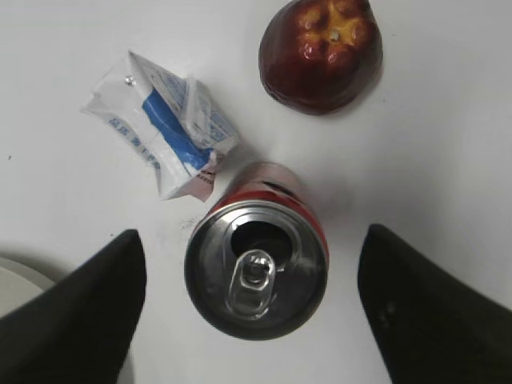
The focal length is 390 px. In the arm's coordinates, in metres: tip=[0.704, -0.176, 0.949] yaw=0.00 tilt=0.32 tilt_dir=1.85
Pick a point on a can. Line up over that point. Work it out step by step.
Can: pixel (257, 260)
Where the gripper would land: (258, 238)
Offset right in the picture ≈ 0.000 m
Offset up in the picture ≈ -0.008 m
Picture right, in the arm's axes = (cos(yaw), sin(yaw)) = (cos(0.00), sin(0.00)) = (1.000, 0.000)
Picture up, in the arm's axes = (-sin(yaw), cos(yaw)) = (0.000, 1.000)
Move = offset right × picture right + offset up × picture up = 0.000 × (1.000, 0.000) + (-0.008) × (0.000, 1.000) = (0.000, -0.008) m
New position = tip + move = (0.704, -0.176) + (0.000, -0.008) = (0.704, -0.184) m
Distance to move = √(0.000² + (-0.008)²) = 0.008 m
Lined up to begin with (within 0.02 m)? 0.008 < 0.02, so yes
